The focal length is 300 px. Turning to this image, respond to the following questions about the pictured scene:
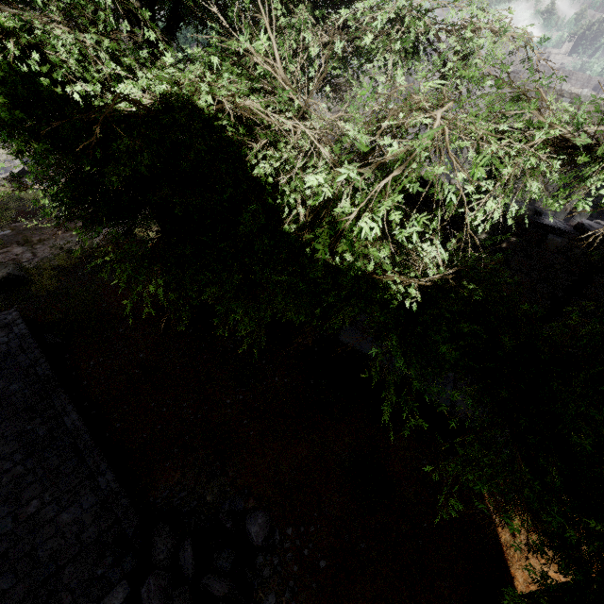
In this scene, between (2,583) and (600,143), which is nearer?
(600,143)

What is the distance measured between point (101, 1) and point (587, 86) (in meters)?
75.9

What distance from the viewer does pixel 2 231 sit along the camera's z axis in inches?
542

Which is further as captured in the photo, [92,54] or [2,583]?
[2,583]

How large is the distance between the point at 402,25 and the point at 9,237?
56.4 feet

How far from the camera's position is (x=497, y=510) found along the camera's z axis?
8.86 feet

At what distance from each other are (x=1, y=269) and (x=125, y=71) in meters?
12.3

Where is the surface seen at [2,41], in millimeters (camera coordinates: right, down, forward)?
(-3469, -3021, 3496)

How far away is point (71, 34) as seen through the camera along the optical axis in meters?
4.23

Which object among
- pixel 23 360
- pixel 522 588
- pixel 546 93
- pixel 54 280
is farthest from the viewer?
pixel 546 93

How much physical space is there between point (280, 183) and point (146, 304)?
10.6m

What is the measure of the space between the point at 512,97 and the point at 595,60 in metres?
117

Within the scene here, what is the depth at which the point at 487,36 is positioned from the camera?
3934mm

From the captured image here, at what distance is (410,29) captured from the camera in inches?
180

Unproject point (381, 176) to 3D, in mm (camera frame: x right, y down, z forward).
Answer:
(517, -817, 1958)

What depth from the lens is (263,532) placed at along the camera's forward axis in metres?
7.01

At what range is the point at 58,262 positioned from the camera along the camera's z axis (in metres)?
12.7

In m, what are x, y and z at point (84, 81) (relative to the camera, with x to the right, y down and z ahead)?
(-3.07, -3.11, 4.27)

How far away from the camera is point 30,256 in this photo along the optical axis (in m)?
12.9

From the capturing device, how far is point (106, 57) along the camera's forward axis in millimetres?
3996

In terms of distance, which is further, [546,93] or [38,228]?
[546,93]

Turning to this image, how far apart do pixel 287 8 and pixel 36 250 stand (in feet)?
46.2

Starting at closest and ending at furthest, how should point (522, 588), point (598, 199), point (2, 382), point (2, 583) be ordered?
point (2, 583) < point (522, 588) < point (2, 382) < point (598, 199)
